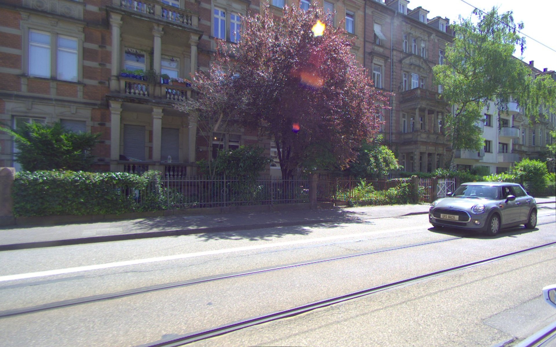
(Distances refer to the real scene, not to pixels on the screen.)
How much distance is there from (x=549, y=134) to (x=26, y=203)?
50.8 m

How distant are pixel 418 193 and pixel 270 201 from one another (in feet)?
32.4

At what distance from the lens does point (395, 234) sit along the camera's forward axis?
7.64m

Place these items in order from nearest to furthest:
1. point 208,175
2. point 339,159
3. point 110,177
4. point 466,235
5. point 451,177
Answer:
point 466,235 < point 110,177 < point 208,175 < point 339,159 < point 451,177

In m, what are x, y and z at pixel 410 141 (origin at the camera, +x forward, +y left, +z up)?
(23.86, -10.93, 2.74)

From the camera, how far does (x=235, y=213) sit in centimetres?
1104

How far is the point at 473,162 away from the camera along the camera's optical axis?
31830mm

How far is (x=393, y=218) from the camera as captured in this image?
1103 centimetres

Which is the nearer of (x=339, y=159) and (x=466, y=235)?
(x=466, y=235)

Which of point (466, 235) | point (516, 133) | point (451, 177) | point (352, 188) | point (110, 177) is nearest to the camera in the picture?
point (466, 235)

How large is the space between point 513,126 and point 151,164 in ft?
131

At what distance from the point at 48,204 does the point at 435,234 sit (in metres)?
11.0

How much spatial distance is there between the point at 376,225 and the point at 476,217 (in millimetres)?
2735

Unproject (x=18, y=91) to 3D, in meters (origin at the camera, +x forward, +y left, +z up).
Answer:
(12.59, 11.54, 3.57)

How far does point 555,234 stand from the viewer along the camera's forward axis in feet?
25.7

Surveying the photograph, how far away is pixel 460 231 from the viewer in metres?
8.05

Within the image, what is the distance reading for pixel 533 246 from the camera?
6287 millimetres

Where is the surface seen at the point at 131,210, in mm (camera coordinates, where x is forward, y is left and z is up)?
(9537, 4971, -1109)

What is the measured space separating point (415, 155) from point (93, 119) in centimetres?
2257

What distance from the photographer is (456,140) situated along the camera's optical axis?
2374 cm

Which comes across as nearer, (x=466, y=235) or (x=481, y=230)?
(x=466, y=235)

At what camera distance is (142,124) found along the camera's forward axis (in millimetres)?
14961

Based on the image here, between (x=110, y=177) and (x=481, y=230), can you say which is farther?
(x=110, y=177)
